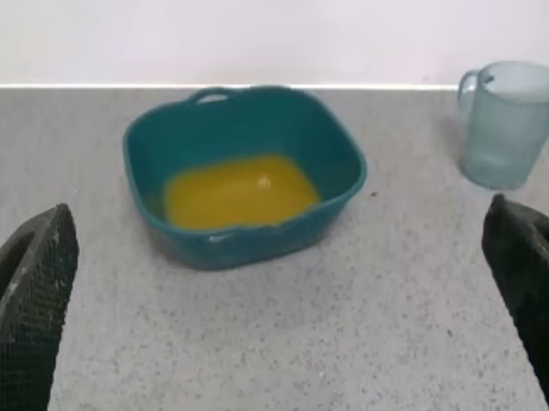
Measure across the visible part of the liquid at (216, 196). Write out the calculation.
Physical size ≈ 15.9 cm
Endpoints: (164, 204), (311, 183)
Size in pixels = √((311 - 164)² + (204 - 183)²) = 148 px
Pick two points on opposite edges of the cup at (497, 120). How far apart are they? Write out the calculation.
Physical size ≈ 12.7 cm
Endpoints: (468, 179), (527, 63)
Size in pixels = √((527 - 468)² + (179 - 63)²) = 130 px
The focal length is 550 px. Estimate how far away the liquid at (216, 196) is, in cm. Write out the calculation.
Depth = focal length · physical size / size in pixels = 550 · 15.9 / 148 = 59.1 cm
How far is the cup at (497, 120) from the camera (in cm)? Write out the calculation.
Depth = focal length · physical size / size in pixels = 550 · 12.7 / 130 = 53.7 cm
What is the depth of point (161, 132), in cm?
57.8
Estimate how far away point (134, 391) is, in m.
0.433
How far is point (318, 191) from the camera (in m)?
0.570
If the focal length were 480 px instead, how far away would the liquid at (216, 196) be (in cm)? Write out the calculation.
Depth = focal length · physical size / size in pixels = 480 · 15.9 / 148 = 51.6 cm
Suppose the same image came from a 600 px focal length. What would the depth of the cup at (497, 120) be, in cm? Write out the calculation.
Depth = focal length · physical size / size in pixels = 600 · 12.7 / 130 = 58.6 cm
